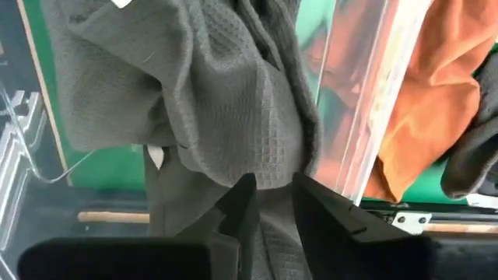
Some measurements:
Forward distance along the tool axis, fingertips to the dark grey towel at (472, 159)? Reply in plain English.
Answer: Around 13.1 cm to go.
left or right of the jaws: the dark grey towel at (472, 159)
Reply in plain English.
Answer: Hmm, right.
